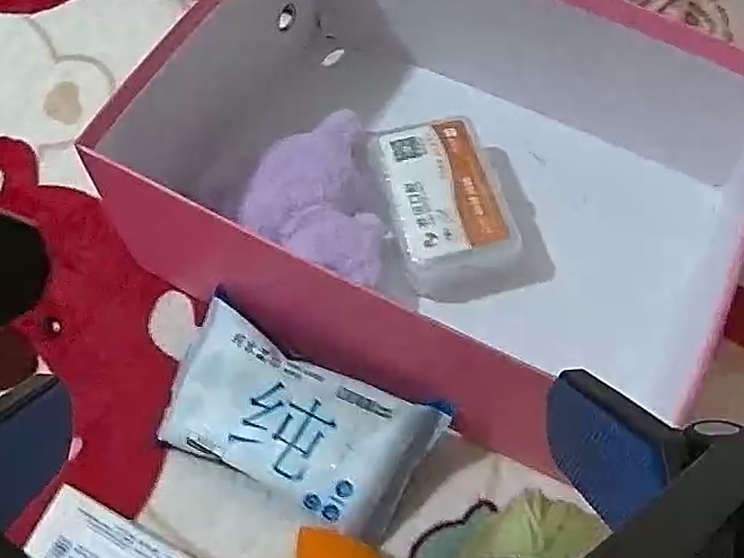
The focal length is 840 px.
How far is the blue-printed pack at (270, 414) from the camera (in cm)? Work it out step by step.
Actual span ~ 12.0 cm
Endpoints: (179, 369), (407, 481)
Span in the image = sqrt((407 - 179)**2 + (481 - 369)**2) = 254 px
Distance = focal length * actual span / span in the image = 840 * 12.0 / 254 = 39.7 cm
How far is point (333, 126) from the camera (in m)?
0.461
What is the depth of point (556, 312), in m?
0.418
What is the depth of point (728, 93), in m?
0.392
